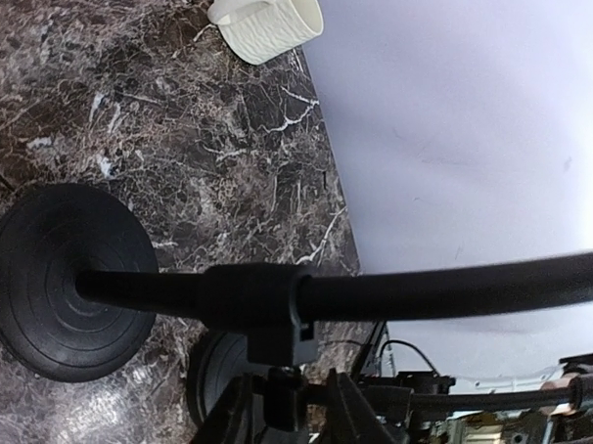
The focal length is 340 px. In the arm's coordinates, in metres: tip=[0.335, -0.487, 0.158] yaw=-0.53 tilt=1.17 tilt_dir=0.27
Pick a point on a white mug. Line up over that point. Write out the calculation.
White mug: pixel (265, 14)
Spot straight below the gripper: (290, 388)
Gap right in the picture ~ 0.087 m, ignoring height (the point only appears left of the landing spot because of the viewpoint)
Gap up in the picture ~ 0.291 m
Picture right, in the arm's axes = (cos(yaw), sin(yaw)) = (cos(-0.53), sin(-0.53)) = (0.863, -0.506)
Picture up, in the arm's axes = (-sin(yaw), cos(yaw)) = (0.506, 0.863)
Move = gap right * picture right + gap up * picture up = 0.087 * (0.863, -0.506) + 0.291 * (0.506, 0.863) = (0.222, 0.207) m
Target = tip + move = (0.335, -0.487) + (0.222, 0.207) = (0.557, -0.280) m
Distance to move = sqrt(0.222**2 + 0.207**2) = 0.304 m
Lined up before moving (within 0.02 m)? 0.304 >= 0.02, so no
